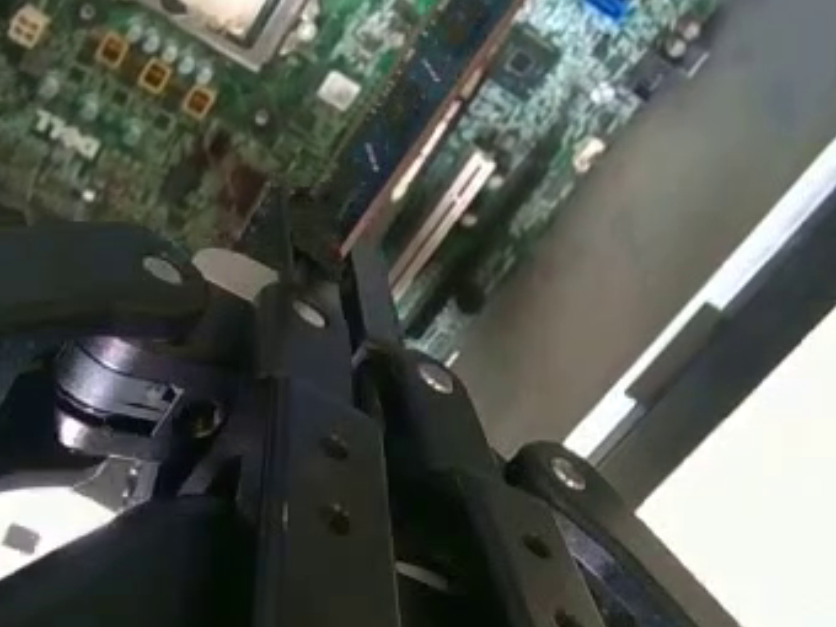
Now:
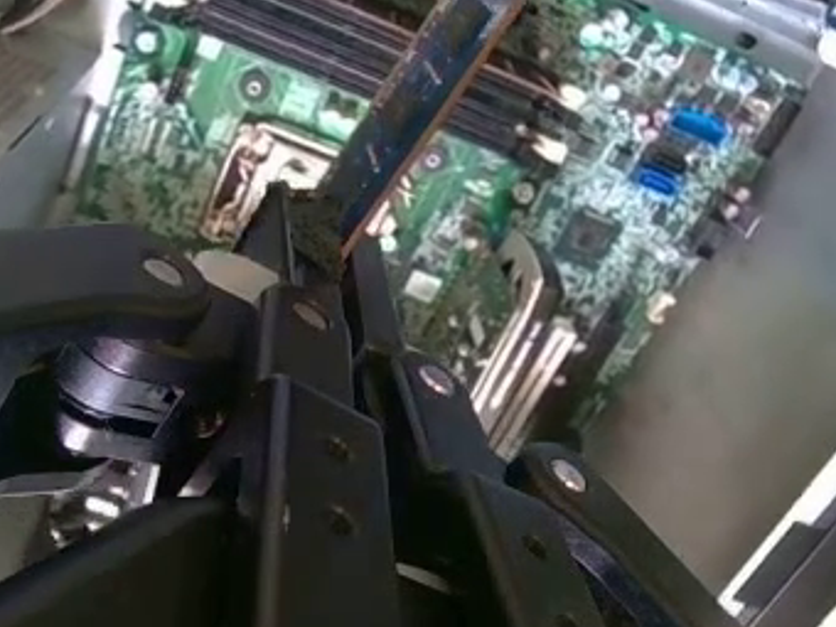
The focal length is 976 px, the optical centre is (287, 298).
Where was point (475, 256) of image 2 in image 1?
[399, 59]
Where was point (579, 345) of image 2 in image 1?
[495, 179]
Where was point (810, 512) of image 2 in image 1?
[724, 291]
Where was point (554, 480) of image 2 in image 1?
on the gripper
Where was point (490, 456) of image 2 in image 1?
on the gripper
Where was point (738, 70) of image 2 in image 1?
out of view
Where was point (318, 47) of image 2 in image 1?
out of view
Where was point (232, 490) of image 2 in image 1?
on the gripper
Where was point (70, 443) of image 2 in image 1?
on the gripper
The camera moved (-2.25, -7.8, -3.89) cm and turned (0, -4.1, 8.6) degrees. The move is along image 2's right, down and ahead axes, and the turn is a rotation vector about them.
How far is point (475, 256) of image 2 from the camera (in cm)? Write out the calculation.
Same point in image 1: (399, 59)
Lens distortion: small
With the camera's turn undone = (399, 59) rotated by (0, 4.1, -8.6) degrees = (433, 37)
Parallax in y = 37 - 256 = -219 px
Pixels from centre = 37 - 298 = -261 px
Depth = (focal length * move down - pixels from centre * move ahead) / parallax = (976 * (-7.8) - (-261) * (-3.89)) / (-219) = (-7612.8 - 1015.29) / (-219) = -8628.09 / (-219) = 39.4 cm
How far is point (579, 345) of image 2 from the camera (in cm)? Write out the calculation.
Same point in image 1: (495, 179)
Lens distortion: small
With the camera's turn undone = (495, 179) rotated by (0, 4.1, -8.6) degrees = (548, 141)
Parallax in y = 141 - 345 = -204 px
Pixels from centre = 141 - 298 = -157 px
Depth = (focal length * move down - pixels from centre * move ahead) / parallax = (976 * (-7.8) - (-157) * (-3.89)) / (-204) = (-7612.8 - 610.73) / (-204) = -8223.53 / (-204) = 40.3 cm
